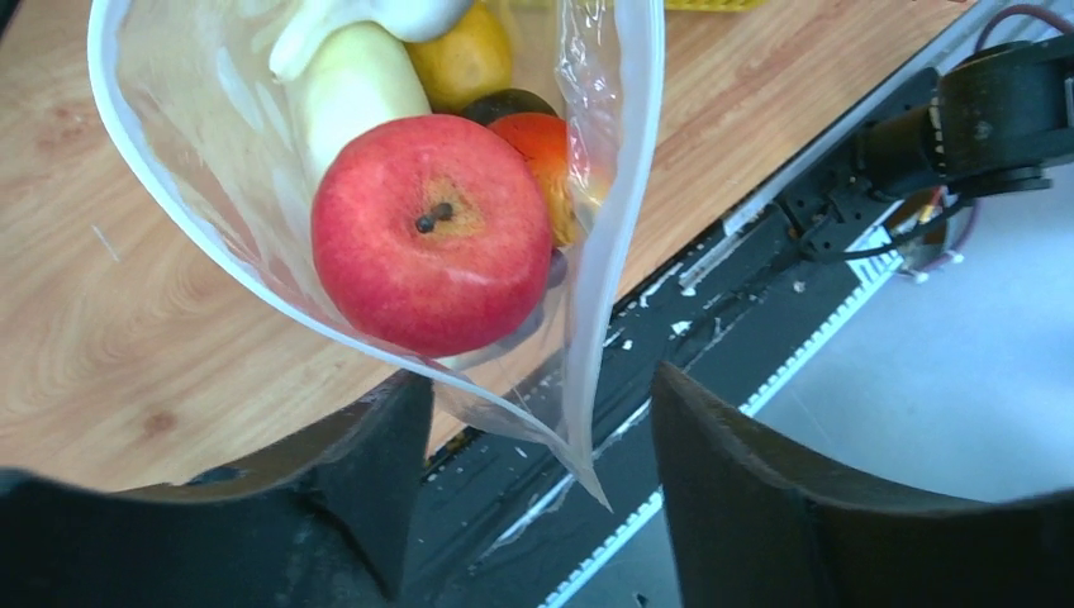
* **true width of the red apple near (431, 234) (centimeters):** 6.6
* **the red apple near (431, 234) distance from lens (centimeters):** 14.5
